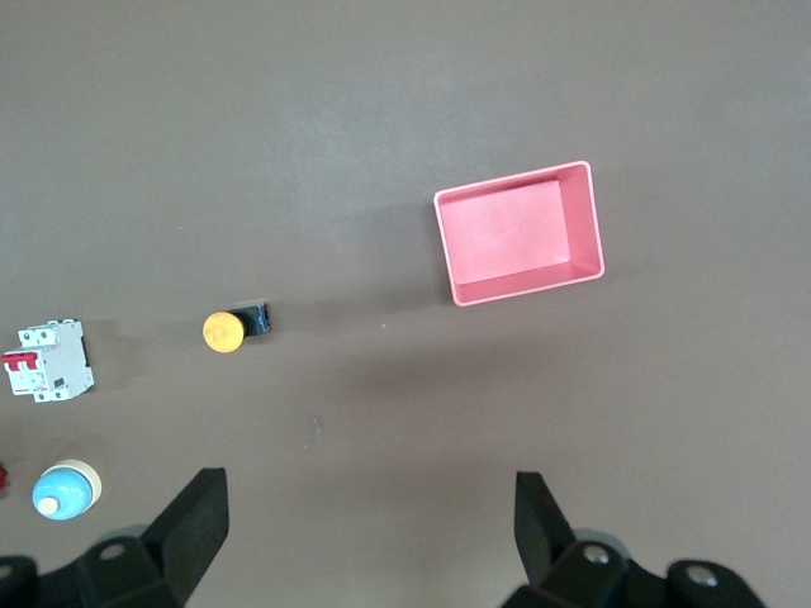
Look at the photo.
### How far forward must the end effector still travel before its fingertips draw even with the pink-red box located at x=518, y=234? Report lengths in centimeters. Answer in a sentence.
In the pointing direction, the distance still to close between the jaws and the pink-red box located at x=518, y=234 is 36.6 centimeters.

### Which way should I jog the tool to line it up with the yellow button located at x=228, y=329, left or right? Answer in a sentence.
The yellow button located at x=228, y=329 lies to the gripper's left.

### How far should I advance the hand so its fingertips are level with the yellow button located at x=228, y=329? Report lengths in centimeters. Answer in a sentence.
The forward distance from the fingertips along the gripper's axis to the yellow button located at x=228, y=329 is 29.6 centimeters.

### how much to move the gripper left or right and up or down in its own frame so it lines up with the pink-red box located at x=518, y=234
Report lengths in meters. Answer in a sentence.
The gripper should go 0.131 meters to the right and 0.093 meters up.

